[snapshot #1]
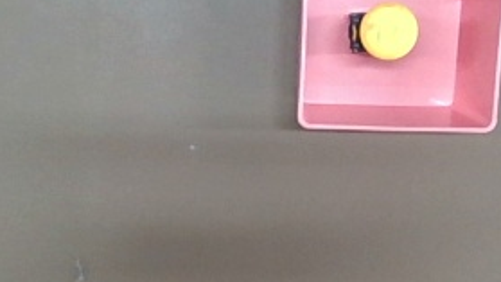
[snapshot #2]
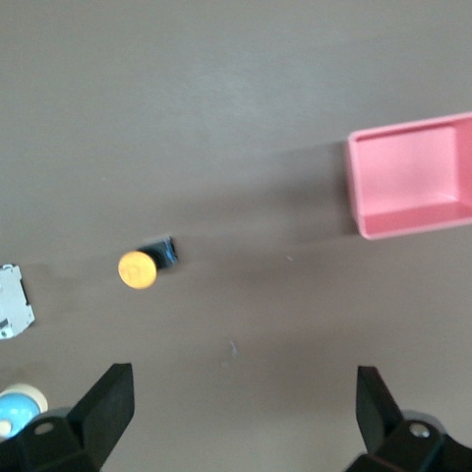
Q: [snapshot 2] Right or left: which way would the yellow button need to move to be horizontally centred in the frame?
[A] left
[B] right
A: B
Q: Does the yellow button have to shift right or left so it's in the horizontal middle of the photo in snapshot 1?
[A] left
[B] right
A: A
